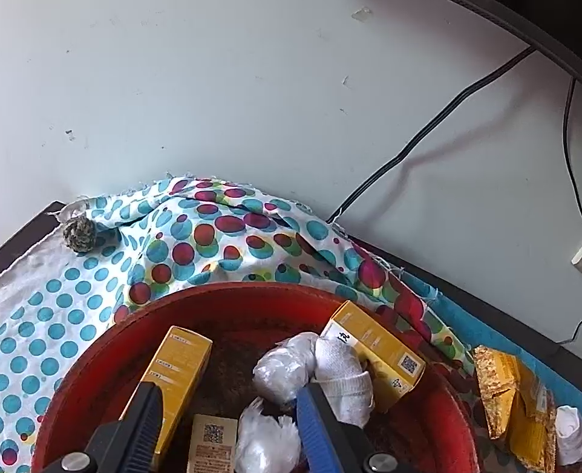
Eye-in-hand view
How much distance lies between the red round basin seen at (x=89, y=363) and the torn yellow packet seen at (x=512, y=406), point to point? 0.355 m
Distance from the polka-dot cloth seen at (x=5, y=346) to the small beige box seen at (x=210, y=461)? 0.345 m
How much distance separates the camera from the small beige box seen at (x=210, y=461)? 0.190 m
How far back from the lens is the red round basin seen at (x=89, y=363)? 0.204 m
Say which is more distant from the camera: the polka-dot cloth seen at (x=5, y=346) or the torn yellow packet seen at (x=512, y=406). the polka-dot cloth
is pixel (x=14, y=433) behind pixel (x=207, y=45) depth-wise
True or false? false
Please report the distance between the lens and pixel (x=35, y=196). 0.589 m
Quick one: depth of pixel (x=26, y=432)? 0.280 m
